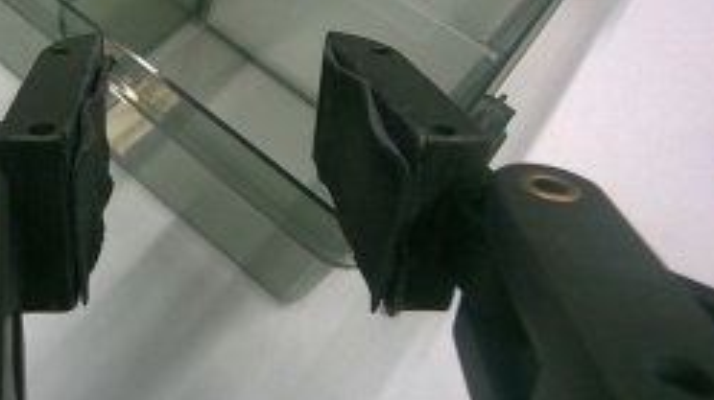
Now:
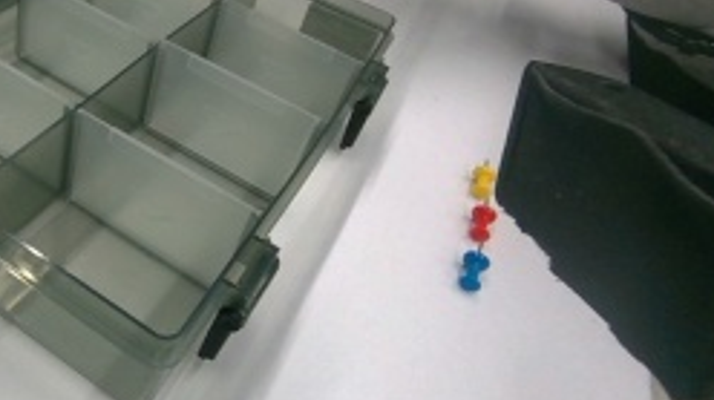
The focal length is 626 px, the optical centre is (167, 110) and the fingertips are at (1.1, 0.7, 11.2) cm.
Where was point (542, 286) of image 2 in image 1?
out of view
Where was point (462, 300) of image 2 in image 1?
out of view
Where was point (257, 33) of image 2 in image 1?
out of view
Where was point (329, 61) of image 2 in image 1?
out of view
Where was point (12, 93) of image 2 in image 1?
out of view
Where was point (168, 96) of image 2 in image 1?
out of view
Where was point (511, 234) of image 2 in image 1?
out of view
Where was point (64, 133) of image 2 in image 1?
out of view
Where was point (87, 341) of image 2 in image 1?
[230, 207]
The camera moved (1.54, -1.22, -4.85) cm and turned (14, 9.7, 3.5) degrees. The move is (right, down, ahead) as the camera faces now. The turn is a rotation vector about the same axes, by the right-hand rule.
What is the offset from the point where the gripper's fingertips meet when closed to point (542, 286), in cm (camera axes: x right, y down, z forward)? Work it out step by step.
Same point in image 1: out of view, so can't triangulate
Depth by eye: about 22.6 cm
Right of the camera: about 13.7 cm
Down from the camera: about 6.4 cm
Offset = (right, down, depth) - fingertips = (13.7, 6.4, 22.6) - (1.1, 0.7, 11.2) = (12.6, 5.7, 11.4) cm
If I closed now, would that point be between the fingertips? no
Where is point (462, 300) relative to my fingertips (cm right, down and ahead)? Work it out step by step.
Same point in image 1: out of view, so can't triangulate
Depth by eye: about 21.4 cm
Right of the camera = (x - centre x) * depth / focal length = (462 - 167) * 21.4 / 626 = 10.1 cm
Down from the camera = (y - centre y) * depth / focal length = (300 - 110) * 21.4 / 626 = 6.5 cm
Offset = (right, down, depth) - fingertips = (10.1, 6.5, 21.4) - (1.1, 0.7, 11.2) = (9.0, 5.8, 10.2) cm
If I closed now, would that point be between the fingertips? no
